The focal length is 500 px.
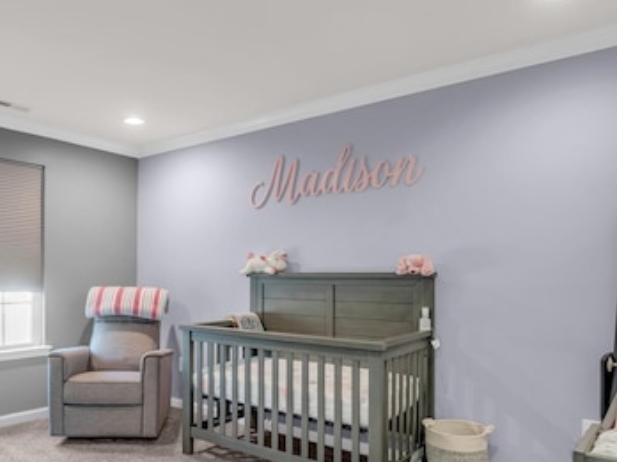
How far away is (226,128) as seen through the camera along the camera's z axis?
411cm

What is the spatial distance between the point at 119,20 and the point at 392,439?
8.28 ft

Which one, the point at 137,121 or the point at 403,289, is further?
the point at 137,121

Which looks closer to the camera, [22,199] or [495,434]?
[495,434]

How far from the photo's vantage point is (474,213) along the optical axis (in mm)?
3096

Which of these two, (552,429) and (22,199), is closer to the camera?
(552,429)

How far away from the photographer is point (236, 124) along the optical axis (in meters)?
4.06

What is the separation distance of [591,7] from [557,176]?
0.77m

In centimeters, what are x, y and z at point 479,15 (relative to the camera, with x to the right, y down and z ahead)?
(76, -98, 259)

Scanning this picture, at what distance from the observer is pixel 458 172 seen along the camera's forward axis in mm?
3164

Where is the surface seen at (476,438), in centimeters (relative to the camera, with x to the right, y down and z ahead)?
(85, 109, 267)

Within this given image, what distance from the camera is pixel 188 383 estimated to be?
10.2ft

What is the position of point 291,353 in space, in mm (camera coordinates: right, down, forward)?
(-105, 693, 2786)

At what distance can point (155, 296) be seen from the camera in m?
3.89

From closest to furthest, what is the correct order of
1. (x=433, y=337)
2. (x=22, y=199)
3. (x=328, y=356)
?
(x=328, y=356)
(x=433, y=337)
(x=22, y=199)

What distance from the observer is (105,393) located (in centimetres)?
316

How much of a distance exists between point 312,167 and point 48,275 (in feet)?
7.55

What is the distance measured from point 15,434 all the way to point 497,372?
10.7ft

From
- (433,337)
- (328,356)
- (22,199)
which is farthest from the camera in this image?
(22,199)

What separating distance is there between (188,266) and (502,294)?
250cm

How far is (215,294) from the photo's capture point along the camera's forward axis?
13.6ft

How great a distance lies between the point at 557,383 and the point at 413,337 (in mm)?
743

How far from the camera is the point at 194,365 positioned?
324 centimetres
